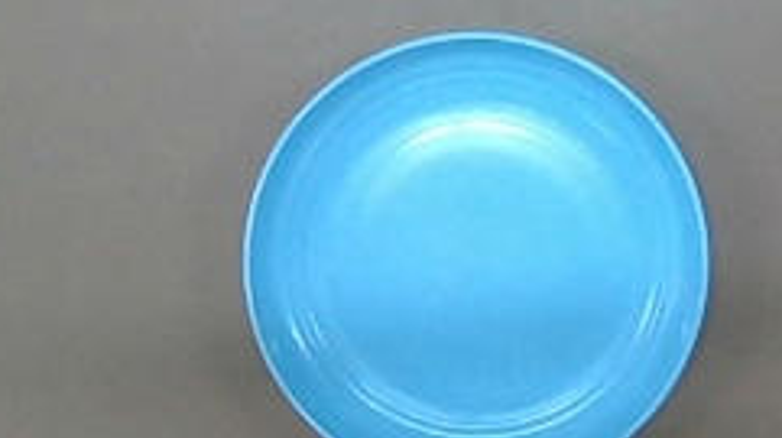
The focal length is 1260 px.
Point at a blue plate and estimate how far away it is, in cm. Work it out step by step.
Pixel: (478, 222)
Edges: (244, 262), (705, 262)
Apparent span = 705 − 244 = 461 px
True span ≈ 19.6 cm
Distance from the camera = focal length × true span / apparent span = 1260 × 19.6 / 461 = 53.6 cm
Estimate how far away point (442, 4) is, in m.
0.554
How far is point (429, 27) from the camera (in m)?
0.554
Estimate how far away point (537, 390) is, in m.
0.552
